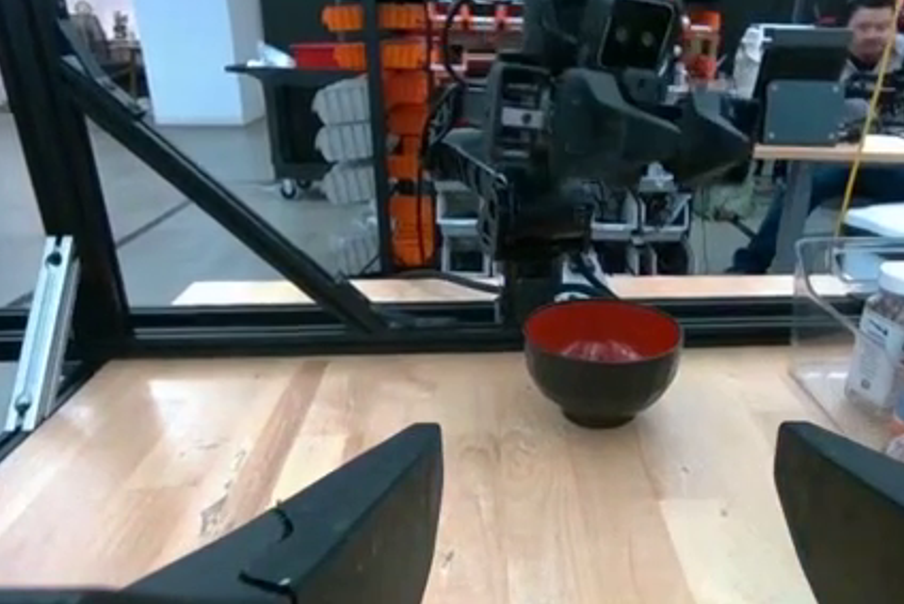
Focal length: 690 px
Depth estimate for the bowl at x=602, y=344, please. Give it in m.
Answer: 0.533 m
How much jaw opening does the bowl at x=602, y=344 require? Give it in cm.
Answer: 10.2 cm
